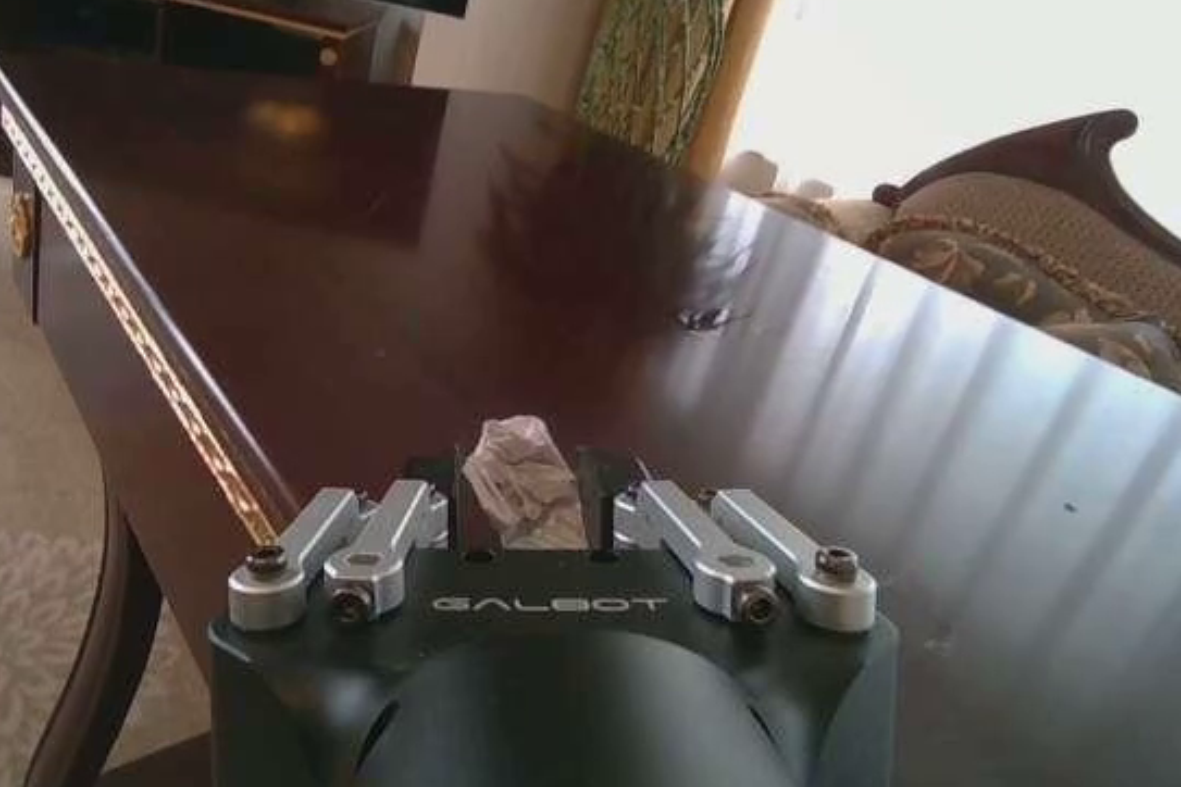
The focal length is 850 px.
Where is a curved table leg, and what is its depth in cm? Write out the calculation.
Location: (90, 709)
Edges: (80, 647), (145, 665)
Apparent size = sqrt((145 - 80)^2 + (665 - 647)^2) = 67 px
Real size: about 5.6 cm
Depth = focal length * real size / apparent size = 850 * 5.6 / 67 = 71.0 cm
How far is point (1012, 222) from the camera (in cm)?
150.8
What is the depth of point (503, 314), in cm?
35.5
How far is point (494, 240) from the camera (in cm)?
43.3
